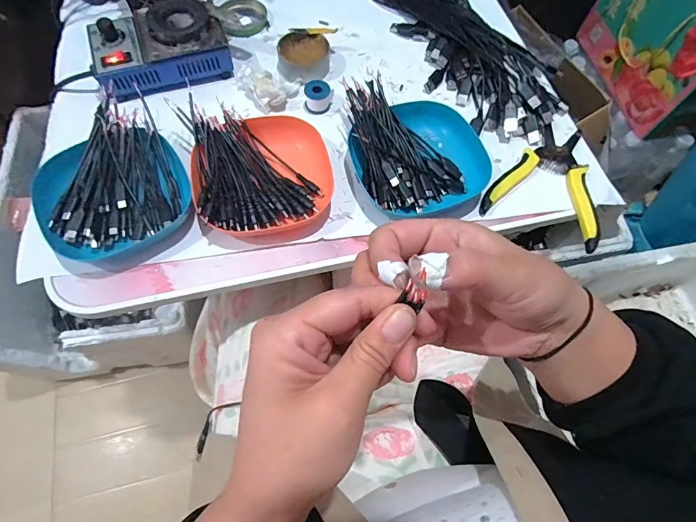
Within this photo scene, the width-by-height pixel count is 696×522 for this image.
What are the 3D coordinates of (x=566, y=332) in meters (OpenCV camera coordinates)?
(0.130, 0.042, 0.245)

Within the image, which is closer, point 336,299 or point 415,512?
point 336,299

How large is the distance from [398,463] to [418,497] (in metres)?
0.050

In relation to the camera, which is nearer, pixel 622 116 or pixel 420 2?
pixel 420 2

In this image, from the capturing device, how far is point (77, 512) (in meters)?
0.757

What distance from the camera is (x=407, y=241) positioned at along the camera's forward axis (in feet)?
0.769

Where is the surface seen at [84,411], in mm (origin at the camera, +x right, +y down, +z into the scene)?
(-522, 298, 817)

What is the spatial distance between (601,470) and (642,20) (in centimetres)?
89.7

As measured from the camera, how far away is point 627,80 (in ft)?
2.831

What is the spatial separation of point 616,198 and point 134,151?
0.516 meters

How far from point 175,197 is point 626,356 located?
0.406 meters

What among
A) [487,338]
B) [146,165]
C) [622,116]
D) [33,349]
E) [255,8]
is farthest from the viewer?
[622,116]

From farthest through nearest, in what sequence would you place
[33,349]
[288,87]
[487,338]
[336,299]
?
[33,349], [288,87], [487,338], [336,299]

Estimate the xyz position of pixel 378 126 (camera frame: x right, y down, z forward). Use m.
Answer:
(0.032, -0.143, 0.440)

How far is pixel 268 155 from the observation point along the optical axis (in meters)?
0.447

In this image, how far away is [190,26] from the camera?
0.478 m

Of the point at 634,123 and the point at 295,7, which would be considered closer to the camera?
the point at 295,7

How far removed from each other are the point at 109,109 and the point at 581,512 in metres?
0.543

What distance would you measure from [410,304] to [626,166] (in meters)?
0.992

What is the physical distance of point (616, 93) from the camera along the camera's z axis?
90.1 cm

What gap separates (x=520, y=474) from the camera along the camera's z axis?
255 millimetres

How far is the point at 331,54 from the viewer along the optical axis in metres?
0.536

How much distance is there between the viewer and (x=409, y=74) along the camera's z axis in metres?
0.522
